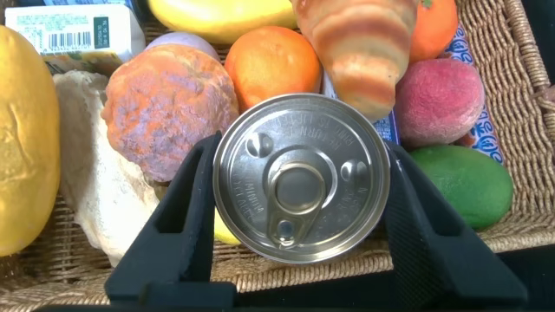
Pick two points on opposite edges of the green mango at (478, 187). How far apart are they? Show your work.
Physical size ~ 5.9 cm
Endpoints: (444, 146), (502, 217)
Apparent size = sqrt((502 - 444)**2 + (217 - 146)**2) = 92 px
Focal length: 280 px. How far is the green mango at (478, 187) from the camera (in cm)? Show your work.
Depth = focal length * physical size / apparent size = 280 * 5.9 / 92 = 18.0 cm
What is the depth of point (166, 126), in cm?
13.5
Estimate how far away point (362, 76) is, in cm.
15.5
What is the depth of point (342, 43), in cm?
15.7
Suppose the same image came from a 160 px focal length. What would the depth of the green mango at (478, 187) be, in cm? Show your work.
Depth = focal length * physical size / apparent size = 160 * 5.9 / 92 = 10.3 cm
